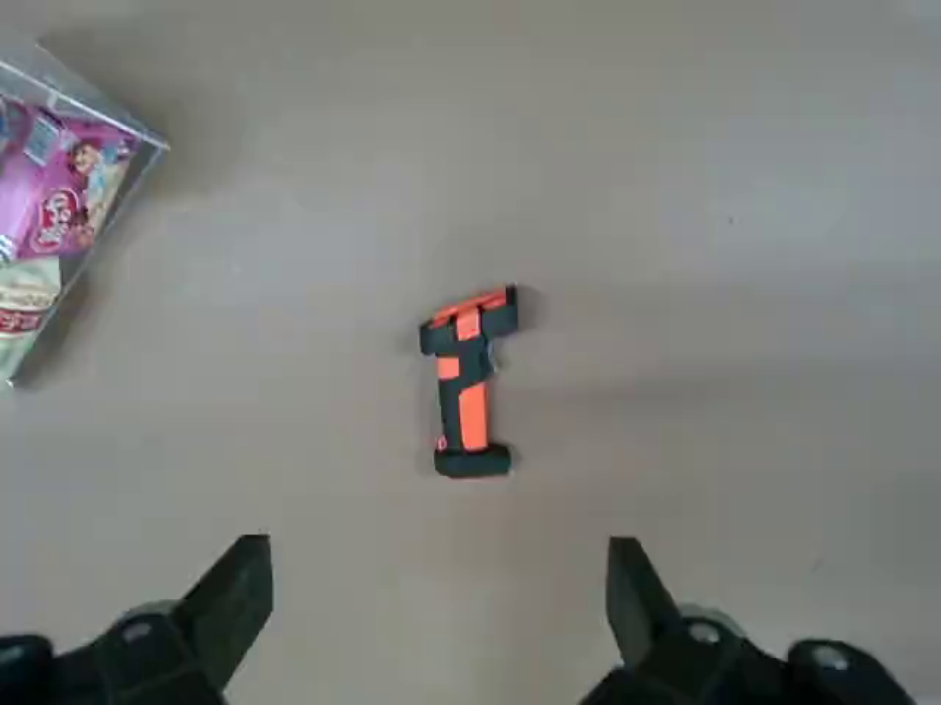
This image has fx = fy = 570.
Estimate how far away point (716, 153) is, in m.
0.57
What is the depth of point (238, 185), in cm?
58.4
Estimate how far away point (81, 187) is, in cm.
55.6
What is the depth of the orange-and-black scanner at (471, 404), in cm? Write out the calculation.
Physical size ≈ 18.2 cm
Edges: (467, 300), (475, 476)
Size in the image = sqrt((475 - 467)^2 + (476 - 300)^2) = 176 px
Depth = focal length * physical size / size in the image = 570 * 18.2 / 176 = 58.9 cm
